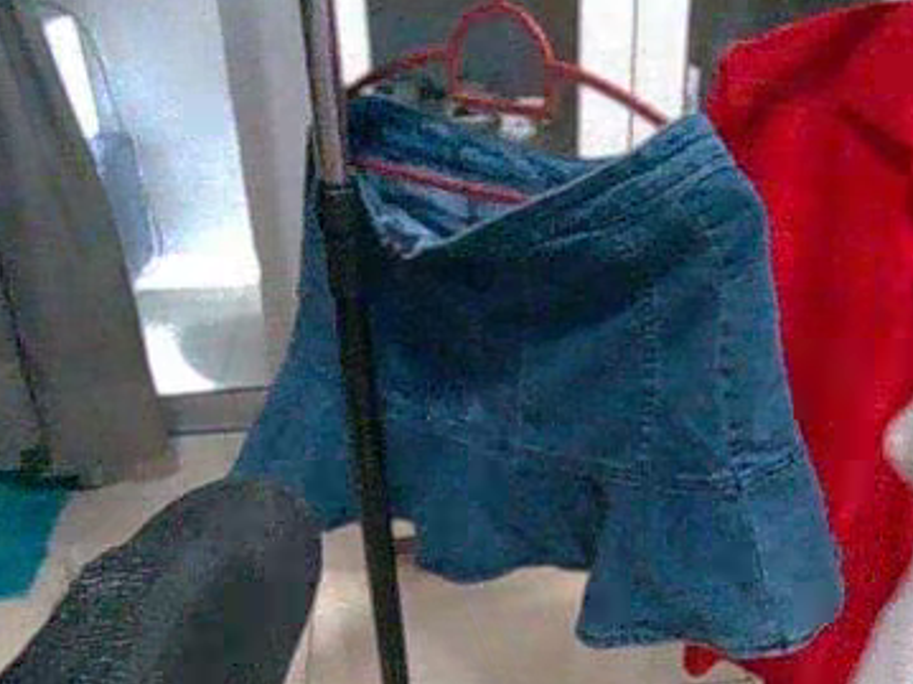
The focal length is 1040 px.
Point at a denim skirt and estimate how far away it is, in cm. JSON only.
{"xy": [586, 395], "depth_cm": 64.2}
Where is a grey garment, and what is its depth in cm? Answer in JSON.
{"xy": [3, 207], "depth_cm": 128.9}
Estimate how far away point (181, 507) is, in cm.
9.0
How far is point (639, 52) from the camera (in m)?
1.094
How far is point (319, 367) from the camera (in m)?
0.725
